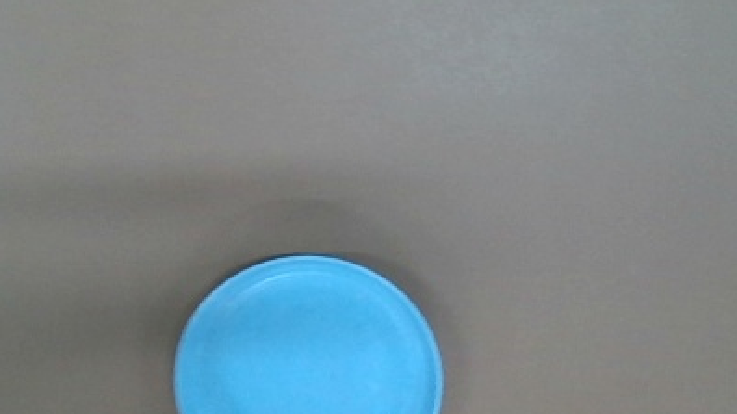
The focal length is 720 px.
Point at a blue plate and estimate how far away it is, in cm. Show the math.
Pixel: (309, 374)
Endpoints: (175, 380), (440, 380)
Apparent size = 440 - 175 = 265 px
Real size ≈ 19.7 cm
Distance from the camera = focal length × real size / apparent size = 720 × 19.7 / 265 = 53.5 cm
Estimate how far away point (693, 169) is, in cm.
52.2
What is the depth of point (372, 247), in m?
0.536
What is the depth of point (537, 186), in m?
0.526
